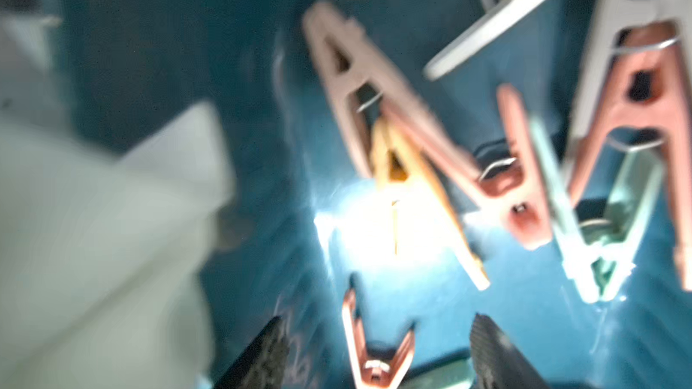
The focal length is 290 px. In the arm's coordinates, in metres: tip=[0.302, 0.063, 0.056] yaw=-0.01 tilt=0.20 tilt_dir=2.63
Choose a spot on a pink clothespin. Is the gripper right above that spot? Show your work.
Pink clothespin: pixel (377, 367)
Going straight down, the gripper lands at: (389, 252)
Offset right in the picture ~ -0.005 m
Offset up in the picture ~ -0.069 m
Picture right, in the arm's axes = (cos(yaw), sin(yaw)) = (cos(-0.01), sin(-0.01)) = (1.000, -0.010)
Picture up, in the arm's axes = (-sin(yaw), cos(yaw)) = (0.010, 1.000)
Move = offset right * picture right + offset up * picture up = -0.005 * (1.000, -0.010) + (-0.069) * (0.010, 1.000) = (-0.006, -0.069) m
New position = tip + move = (0.302, 0.063) + (-0.006, -0.069) = (0.296, -0.006) m
Length of the move = sqrt((-0.006)**2 + (-0.069)**2) = 0.069 m
Lined up (within 0.02 m)? 0.069 >= 0.02, so no
